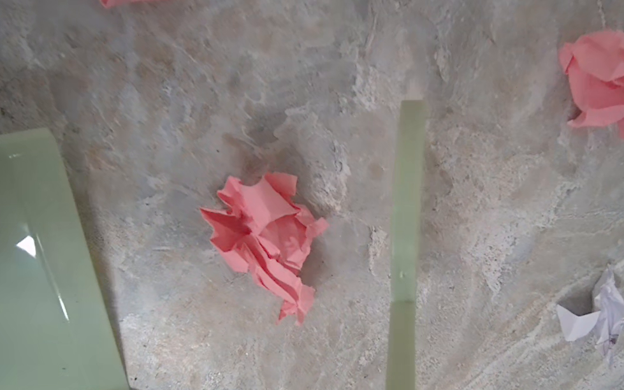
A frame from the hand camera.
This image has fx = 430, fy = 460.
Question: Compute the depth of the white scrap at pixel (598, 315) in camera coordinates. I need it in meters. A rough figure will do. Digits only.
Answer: 0.24

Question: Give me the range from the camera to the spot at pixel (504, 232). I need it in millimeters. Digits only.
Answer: 235

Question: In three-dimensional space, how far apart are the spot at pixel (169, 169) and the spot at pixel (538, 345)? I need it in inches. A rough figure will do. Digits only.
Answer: 9

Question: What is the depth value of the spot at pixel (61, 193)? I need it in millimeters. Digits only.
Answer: 213

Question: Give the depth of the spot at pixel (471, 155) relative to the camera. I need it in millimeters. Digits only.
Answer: 226

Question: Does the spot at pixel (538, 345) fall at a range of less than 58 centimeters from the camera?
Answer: yes

